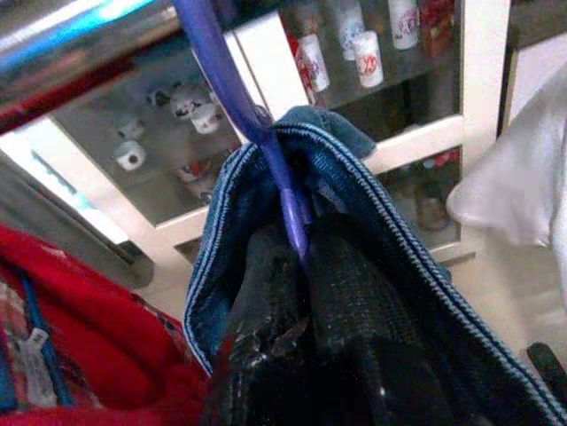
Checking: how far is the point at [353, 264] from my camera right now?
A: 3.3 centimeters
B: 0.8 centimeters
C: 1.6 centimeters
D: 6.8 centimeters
D
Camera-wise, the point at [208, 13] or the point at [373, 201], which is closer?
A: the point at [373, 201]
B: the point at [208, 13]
B
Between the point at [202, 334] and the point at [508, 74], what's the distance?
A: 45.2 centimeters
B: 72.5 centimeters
B
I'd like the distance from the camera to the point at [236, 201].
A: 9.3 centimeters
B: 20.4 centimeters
A
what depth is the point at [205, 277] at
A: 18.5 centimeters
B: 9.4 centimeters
B
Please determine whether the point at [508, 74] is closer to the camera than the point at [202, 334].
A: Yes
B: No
B
